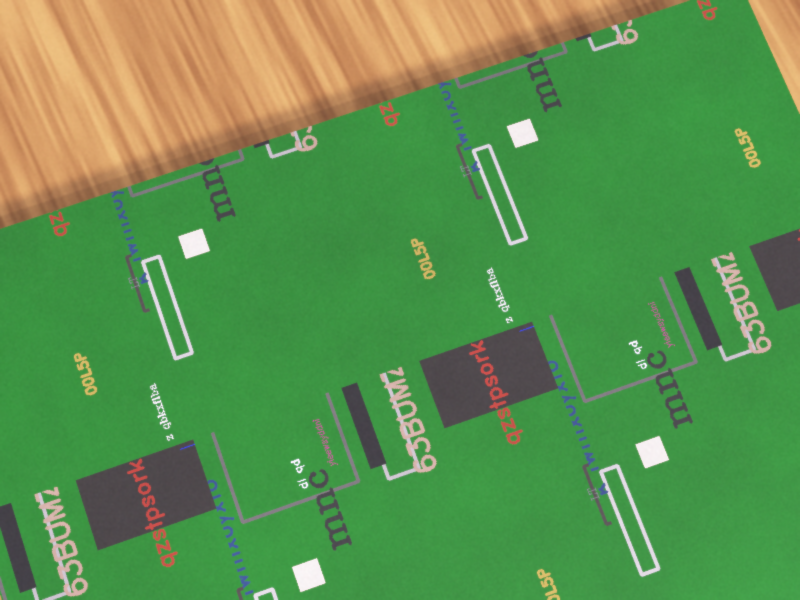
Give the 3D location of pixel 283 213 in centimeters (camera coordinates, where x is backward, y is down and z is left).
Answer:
(-48.4, -2.3, 3.0)

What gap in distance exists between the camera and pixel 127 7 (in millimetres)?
515

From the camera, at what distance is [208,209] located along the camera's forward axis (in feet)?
1.589

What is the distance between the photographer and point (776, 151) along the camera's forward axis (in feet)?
1.608

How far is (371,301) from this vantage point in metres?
0.477

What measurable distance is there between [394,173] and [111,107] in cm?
8.2

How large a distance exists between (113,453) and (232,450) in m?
0.030

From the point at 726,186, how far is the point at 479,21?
84mm

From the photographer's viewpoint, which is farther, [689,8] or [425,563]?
[689,8]

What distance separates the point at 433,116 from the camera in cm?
49.2

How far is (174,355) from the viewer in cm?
47.3

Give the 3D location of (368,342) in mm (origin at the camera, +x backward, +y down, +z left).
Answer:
(-474, 11, 8)

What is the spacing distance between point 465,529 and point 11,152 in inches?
6.36

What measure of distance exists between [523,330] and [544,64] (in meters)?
0.074

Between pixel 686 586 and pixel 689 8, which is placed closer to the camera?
pixel 686 586

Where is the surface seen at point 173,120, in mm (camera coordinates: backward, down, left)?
(-506, -49, 62)

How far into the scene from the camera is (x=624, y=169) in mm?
488

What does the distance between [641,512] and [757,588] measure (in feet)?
0.111

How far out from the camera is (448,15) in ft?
1.691

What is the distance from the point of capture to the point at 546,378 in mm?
472
